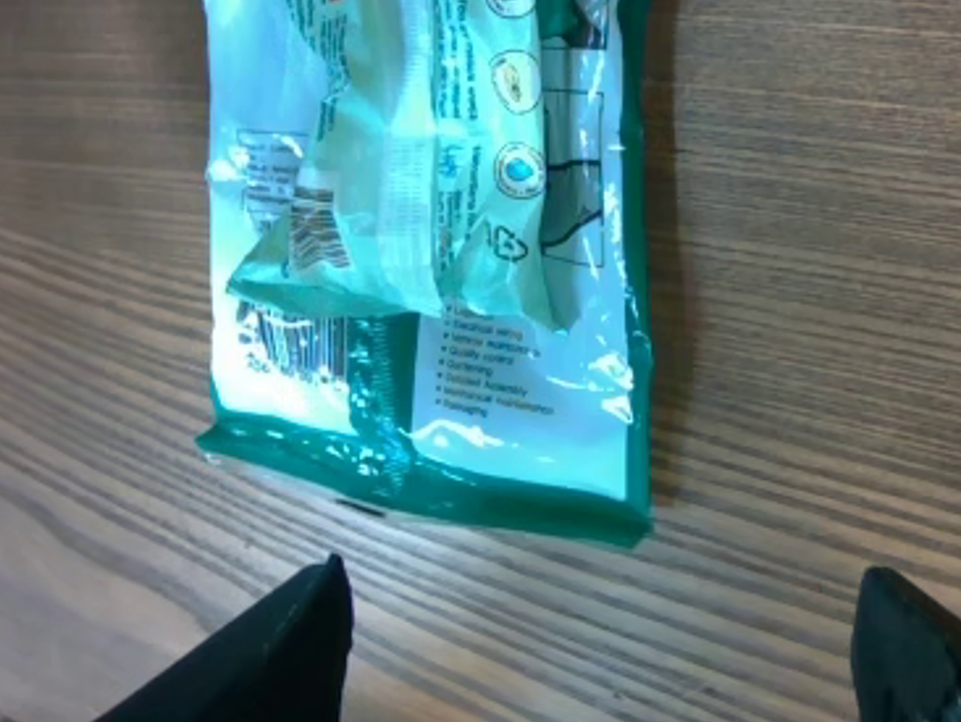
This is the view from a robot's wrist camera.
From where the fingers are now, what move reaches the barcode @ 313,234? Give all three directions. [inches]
Seen from the gripper's frame, the fingertips reach the barcode @ 313,234 by moving 3 in to the left, 0 in up and 4 in forward.
